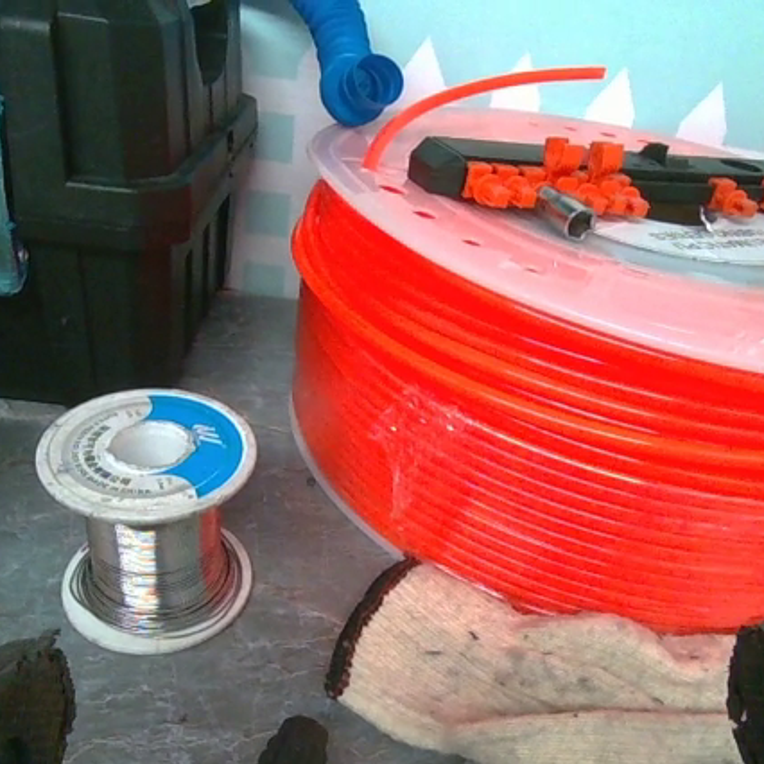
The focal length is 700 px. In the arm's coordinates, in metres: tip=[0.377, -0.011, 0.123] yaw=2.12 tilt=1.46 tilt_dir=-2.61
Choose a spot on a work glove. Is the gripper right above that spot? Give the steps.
Work glove: pixel (576, 698)
Where the gripper would land: below the picture
Error right in the picture ≈ 0.075 m
Error up in the picture ≈ 0.073 m
Picture right, in the arm's axes = (cos(yaw), sin(yaw)) = (cos(2.12), sin(2.12)) = (-0.522, 0.853)
Picture up, in the arm's axes = (-sin(yaw), cos(yaw)) = (-0.853, -0.522)
Move = error right × picture right + error up × picture up = 0.075 × (-0.522, 0.853) + 0.073 × (-0.853, -0.522) = (-0.101, 0.026) m
New position = tip + move = (0.377, -0.011) + (-0.101, 0.026) = (0.276, 0.015) m
Distance to move = √((-0.101)² + 0.026²) = 0.104 m
Lined up (within 0.02 m)? 0.104 ≥ 0.02, so no
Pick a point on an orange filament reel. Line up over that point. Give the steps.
Orange filament reel: pixel (612, 413)
Where the gripper would land: below the picture
Error right in the picture ≈ 0.071 m
Error up in the picture ≈ 0.112 m
Picture right, in the arm's axes = (cos(yaw), sin(yaw)) = (cos(2.12), sin(2.12)) = (-0.522, 0.853)
Picture up, in the arm's axes = (-sin(yaw), cos(yaw)) = (-0.853, -0.522)
Move = error right × picture right + error up × picture up = 0.071 × (-0.522, 0.853) + 0.112 × (-0.853, -0.522) = (-0.133, 0.002) m
New position = tip + move = (0.377, -0.011) + (-0.133, 0.002) = (0.244, -0.009) m
Distance to move = √((-0.133)² + 0.002²) = 0.133 m
Lined up before the move (within 0.02 m)? 0.133 ≥ 0.02, so no
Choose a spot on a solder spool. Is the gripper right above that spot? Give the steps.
Solder spool: pixel (146, 520)
Where the gripper would land: below the picture
Error right in the picture ≈ -0.057 m
Error up in the picture ≈ 0.083 m
Picture right, in the arm's axes = (cos(yaw), sin(yaw)) = (cos(2.12), sin(2.12)) = (-0.522, 0.853)
Picture up, in the arm's axes = (-sin(yaw), cos(yaw)) = (-0.853, -0.522)
Move = error right × picture right + error up × picture up = -0.057 × (-0.522, 0.853) + 0.083 × (-0.853, -0.522) = (-0.041, -0.092) m
New position = tip + move = (0.377, -0.011) + (-0.041, -0.092) = (0.336, -0.103) m
Distance to move = √((-0.041)² + (-0.092)²) = 0.101 m
Lined up (within 0.02 m)? 0.101 ≥ 0.02, so no
